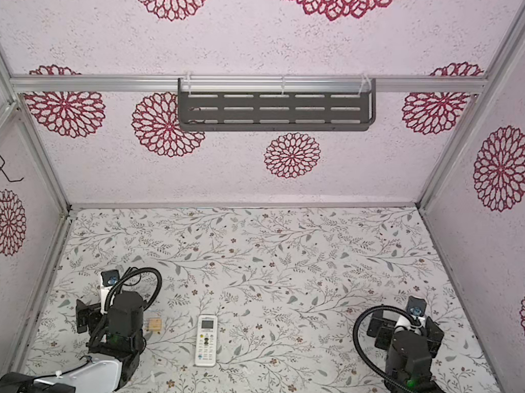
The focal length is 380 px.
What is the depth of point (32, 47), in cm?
88.9
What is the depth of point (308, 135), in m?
1.101
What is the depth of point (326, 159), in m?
1.160
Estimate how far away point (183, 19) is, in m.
0.847
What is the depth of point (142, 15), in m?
0.839
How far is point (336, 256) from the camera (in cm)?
110.8
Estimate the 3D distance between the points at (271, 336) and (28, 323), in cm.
63.9
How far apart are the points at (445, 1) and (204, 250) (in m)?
0.831
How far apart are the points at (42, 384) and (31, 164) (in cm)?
81.5
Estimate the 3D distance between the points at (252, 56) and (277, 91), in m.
0.101
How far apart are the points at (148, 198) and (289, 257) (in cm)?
50.6
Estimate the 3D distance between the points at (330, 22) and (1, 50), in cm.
76.8
